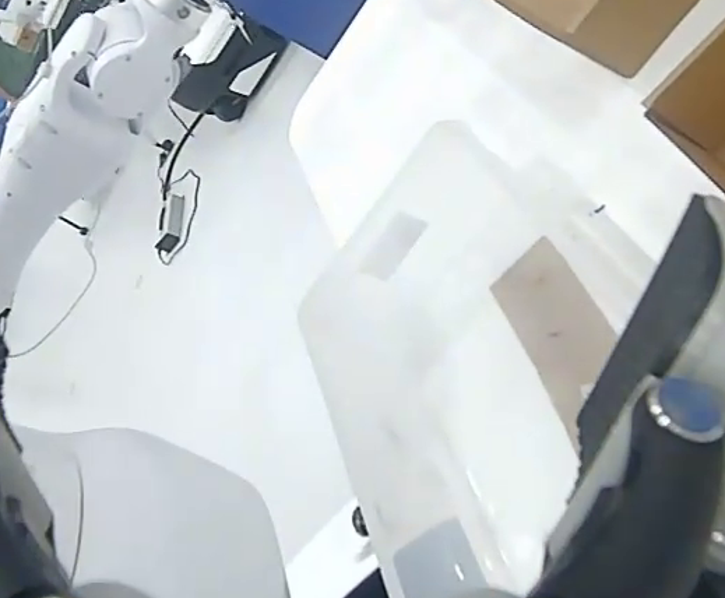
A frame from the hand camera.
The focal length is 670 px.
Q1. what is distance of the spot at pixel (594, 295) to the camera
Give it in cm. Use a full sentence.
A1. Relative to the camera, the spot at pixel (594, 295) sits at a depth of 44.9 cm.

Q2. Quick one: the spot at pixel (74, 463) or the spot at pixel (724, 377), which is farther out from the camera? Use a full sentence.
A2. Of the two, the spot at pixel (724, 377) and the spot at pixel (74, 463), the farther is the spot at pixel (74, 463).

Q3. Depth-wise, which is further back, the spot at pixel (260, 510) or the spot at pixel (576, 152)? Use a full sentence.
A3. Comparing the spot at pixel (260, 510) with the spot at pixel (576, 152), the object at greater depth is the spot at pixel (260, 510).

